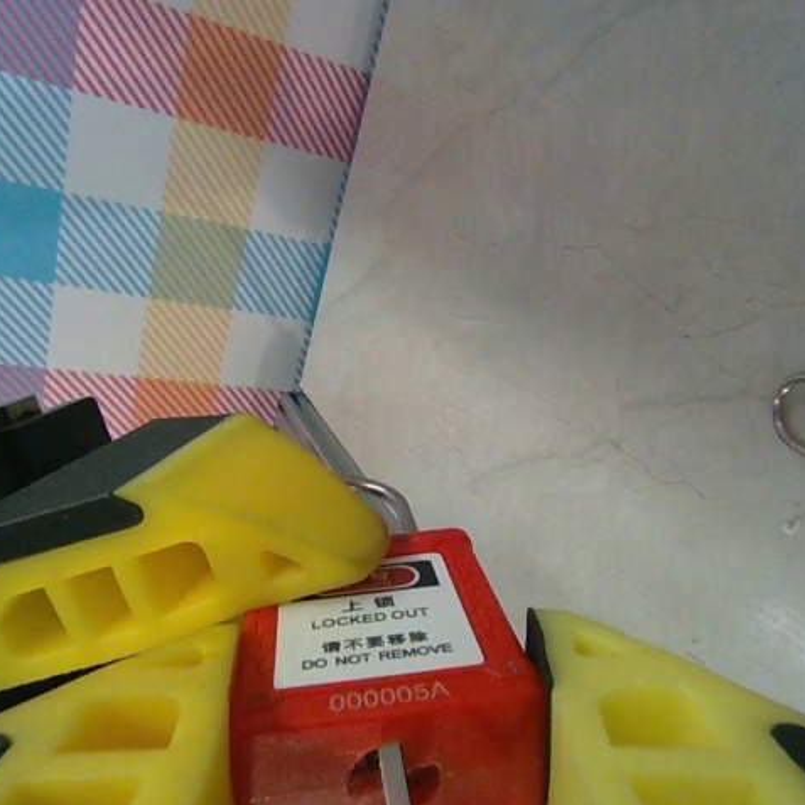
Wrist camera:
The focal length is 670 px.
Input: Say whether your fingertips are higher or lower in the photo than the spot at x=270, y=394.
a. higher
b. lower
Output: b
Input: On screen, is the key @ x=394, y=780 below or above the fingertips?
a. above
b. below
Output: b
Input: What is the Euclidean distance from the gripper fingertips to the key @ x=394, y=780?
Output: 0.7 inches
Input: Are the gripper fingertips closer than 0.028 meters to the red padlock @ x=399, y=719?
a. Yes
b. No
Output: a
